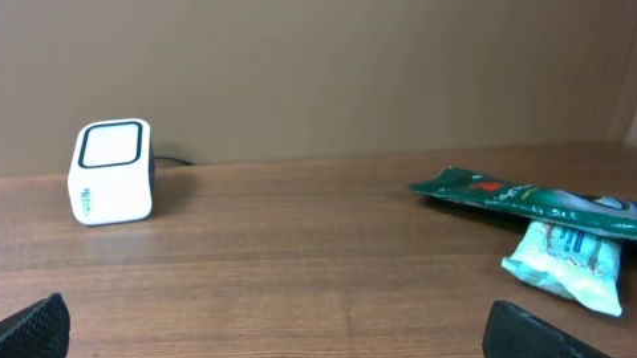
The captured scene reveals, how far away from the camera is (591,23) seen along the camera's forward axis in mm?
607

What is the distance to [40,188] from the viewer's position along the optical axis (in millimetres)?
563

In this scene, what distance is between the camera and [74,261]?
420 mm

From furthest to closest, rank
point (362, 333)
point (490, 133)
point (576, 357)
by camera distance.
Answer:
point (490, 133)
point (362, 333)
point (576, 357)

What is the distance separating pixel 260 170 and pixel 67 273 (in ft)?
0.94

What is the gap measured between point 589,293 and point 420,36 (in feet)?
1.21

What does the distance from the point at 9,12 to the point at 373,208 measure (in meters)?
0.52

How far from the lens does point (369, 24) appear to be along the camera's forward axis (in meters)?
0.57

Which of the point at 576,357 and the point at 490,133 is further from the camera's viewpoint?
the point at 490,133

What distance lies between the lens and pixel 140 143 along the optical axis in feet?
1.67

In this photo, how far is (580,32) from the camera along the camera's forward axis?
61.1 cm

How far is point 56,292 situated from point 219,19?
0.37 metres

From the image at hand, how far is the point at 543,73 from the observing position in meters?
0.63

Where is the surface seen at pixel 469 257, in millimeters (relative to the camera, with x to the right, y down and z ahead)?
(145, 76, 436)

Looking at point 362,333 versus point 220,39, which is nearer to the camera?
point 362,333

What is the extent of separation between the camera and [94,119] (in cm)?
57.7

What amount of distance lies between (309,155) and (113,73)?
29.9 cm

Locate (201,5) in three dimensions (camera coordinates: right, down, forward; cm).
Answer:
(-15.0, -22.1, 52.9)

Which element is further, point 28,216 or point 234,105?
point 234,105

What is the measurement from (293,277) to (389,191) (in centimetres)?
20.2

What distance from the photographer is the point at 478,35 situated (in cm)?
59.5

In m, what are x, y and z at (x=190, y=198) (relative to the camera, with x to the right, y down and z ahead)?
(-0.164, 0.025, 0.540)

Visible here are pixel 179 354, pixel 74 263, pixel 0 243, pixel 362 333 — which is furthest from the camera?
pixel 0 243
